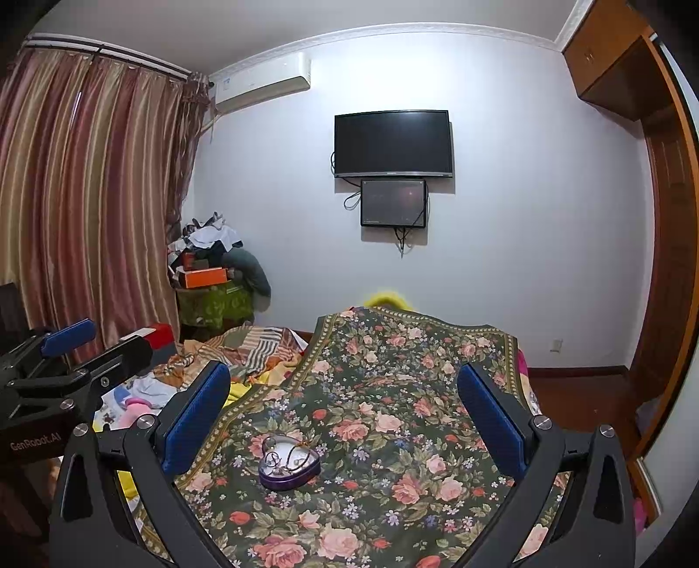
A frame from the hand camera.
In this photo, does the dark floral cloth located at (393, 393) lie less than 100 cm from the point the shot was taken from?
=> Yes.
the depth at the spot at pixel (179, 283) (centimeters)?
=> 163.4 cm.
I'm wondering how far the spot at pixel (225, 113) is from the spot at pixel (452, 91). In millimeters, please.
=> 1836 mm.
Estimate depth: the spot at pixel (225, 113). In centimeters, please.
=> 184.2 cm.
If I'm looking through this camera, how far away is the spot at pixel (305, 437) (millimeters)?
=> 450 mm.
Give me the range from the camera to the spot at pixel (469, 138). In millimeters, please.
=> 1347 mm.
